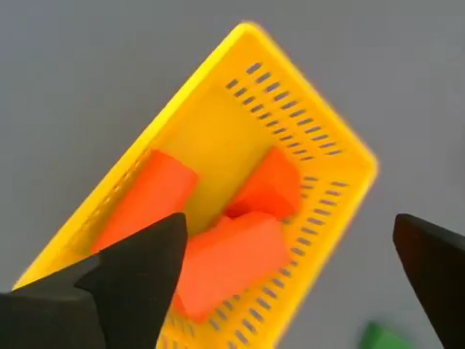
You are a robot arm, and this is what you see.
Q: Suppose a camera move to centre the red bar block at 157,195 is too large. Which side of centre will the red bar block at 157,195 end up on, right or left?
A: right
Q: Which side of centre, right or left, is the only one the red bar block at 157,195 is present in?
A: left
